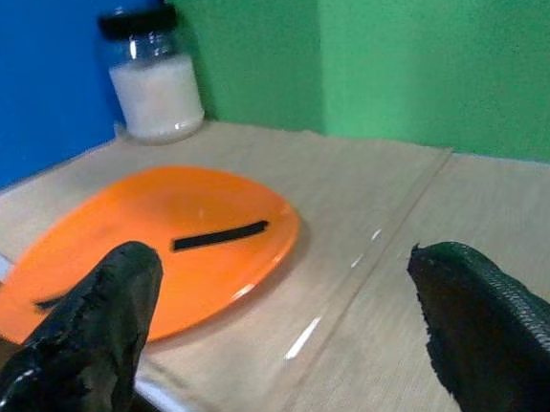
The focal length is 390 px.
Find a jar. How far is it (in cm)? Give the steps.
Position in the image: (151, 74)
Endpoints: (113, 84), (192, 64)
Span in the image = √((192 - 113)² + (84 - 64)²) = 81 px
Real span ≈ 10.9 cm
Distance = focal length × real span / span in the image = 390 × 10.9 / 81 = 52.5 cm
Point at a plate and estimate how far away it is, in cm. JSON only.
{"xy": [219, 229], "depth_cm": 34.1}
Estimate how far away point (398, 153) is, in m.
0.417
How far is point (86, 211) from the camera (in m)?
0.395
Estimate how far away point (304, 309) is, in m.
0.266
